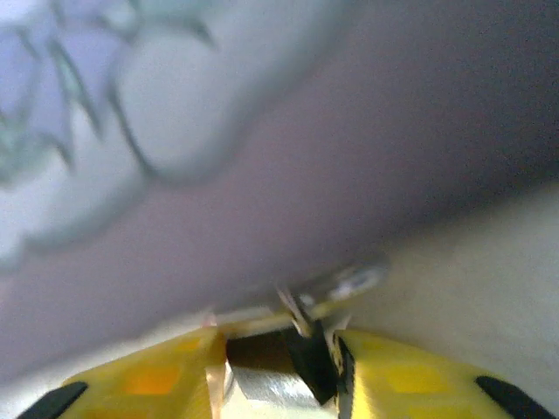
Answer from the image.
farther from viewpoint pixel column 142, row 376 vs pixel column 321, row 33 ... pixel column 321, row 33
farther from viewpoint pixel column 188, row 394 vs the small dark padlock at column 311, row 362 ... small dark padlock at column 311, row 362
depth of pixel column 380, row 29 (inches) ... 3.4
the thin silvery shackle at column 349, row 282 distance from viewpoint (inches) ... 3.5
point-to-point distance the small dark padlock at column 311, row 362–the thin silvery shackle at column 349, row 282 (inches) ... 0.9
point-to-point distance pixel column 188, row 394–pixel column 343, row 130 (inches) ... 2.8
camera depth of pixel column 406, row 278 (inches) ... 3.3
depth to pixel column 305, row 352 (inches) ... 3.2
